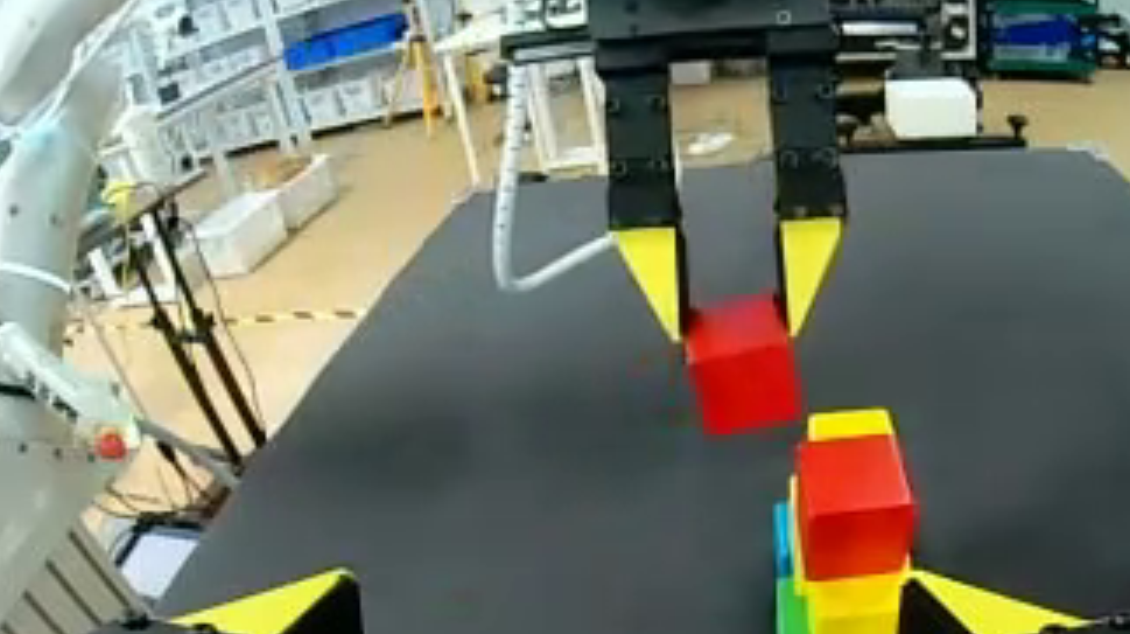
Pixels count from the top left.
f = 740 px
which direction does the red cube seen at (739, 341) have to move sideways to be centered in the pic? Left
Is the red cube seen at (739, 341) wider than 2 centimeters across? Yes
